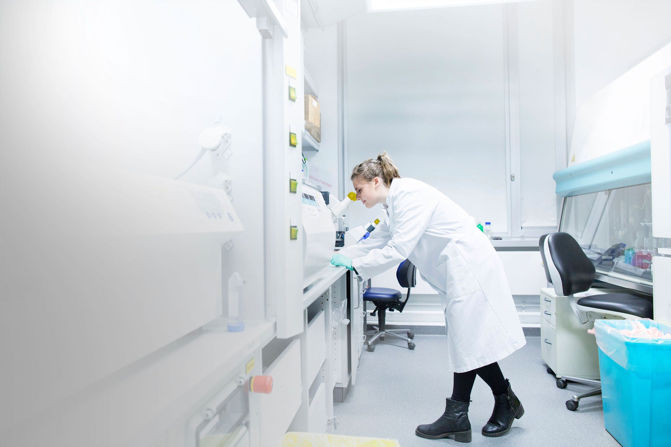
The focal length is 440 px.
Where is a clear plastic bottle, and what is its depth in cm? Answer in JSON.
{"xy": [235, 303], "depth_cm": 135.2}
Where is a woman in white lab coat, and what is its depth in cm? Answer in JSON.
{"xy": [452, 281], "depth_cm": 215.9}
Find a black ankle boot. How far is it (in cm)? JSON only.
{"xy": [449, 423], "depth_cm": 218.4}
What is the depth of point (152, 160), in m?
1.583
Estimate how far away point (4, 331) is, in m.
0.823
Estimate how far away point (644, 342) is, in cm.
187.2
